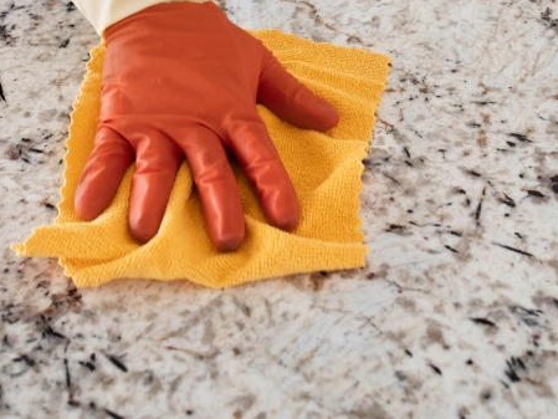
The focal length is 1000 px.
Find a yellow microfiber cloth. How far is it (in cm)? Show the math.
Position in the image: (184, 216)
Edges: (20, 254), (370, 134)
Size in the image = sqrt((370 - 20)^2 + (254 - 134)^2) = 370 px
Physical size ≈ 24.0 cm
Distance from the camera = focal length * physical size / size in the image = 1000 * 24.0 / 370 = 64.9 cm
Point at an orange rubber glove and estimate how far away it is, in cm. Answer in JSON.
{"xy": [173, 73], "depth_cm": 69.5}
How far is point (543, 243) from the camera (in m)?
0.637
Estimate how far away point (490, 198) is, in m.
0.664
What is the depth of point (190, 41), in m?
0.716
